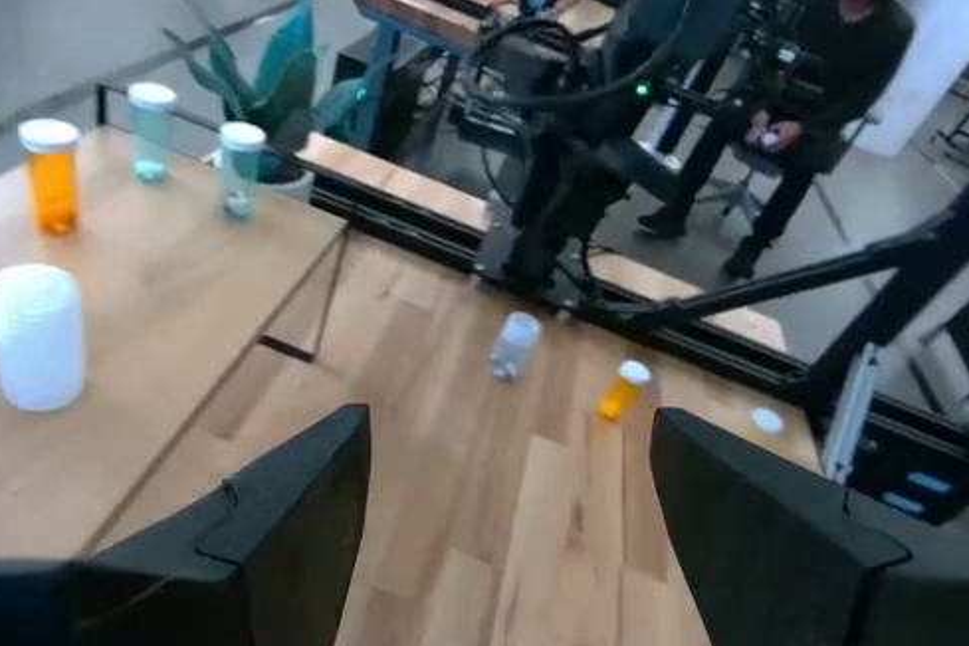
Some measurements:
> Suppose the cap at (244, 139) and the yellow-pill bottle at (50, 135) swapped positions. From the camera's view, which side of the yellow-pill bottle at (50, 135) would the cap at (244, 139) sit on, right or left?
Left.
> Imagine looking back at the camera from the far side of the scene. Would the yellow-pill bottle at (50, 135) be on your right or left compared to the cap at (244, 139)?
Right.
